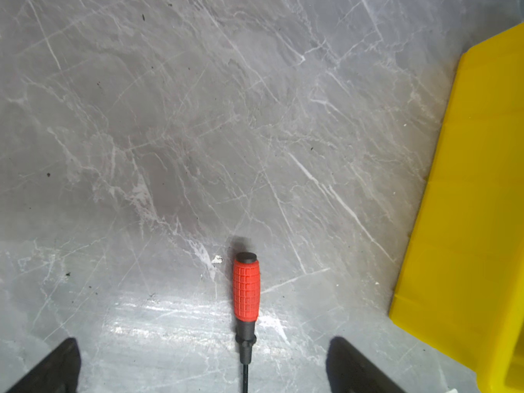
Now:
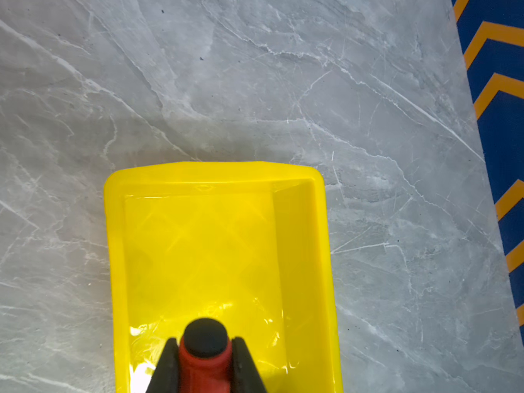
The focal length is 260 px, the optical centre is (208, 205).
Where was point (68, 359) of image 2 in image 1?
[363, 192]
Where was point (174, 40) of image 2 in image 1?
out of view
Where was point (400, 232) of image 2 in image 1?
out of view
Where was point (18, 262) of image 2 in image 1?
[354, 67]
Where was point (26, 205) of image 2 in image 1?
[378, 9]
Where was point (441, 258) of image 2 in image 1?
out of view
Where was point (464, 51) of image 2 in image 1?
out of view
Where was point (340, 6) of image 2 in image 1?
out of view
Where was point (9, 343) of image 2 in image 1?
[322, 145]
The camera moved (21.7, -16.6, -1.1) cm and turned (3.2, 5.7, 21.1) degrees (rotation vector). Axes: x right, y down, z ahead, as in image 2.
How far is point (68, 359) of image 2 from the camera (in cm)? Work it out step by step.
Same point in image 1: (363, 192)
Lens distortion: small, but non-square pixels can throw off triangulation
Estimated depth ≈ 23.0 cm
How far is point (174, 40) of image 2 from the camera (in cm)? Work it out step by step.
Same point in image 1: out of view, so can't triangulate
Estimated depth ≈ 28.2 cm
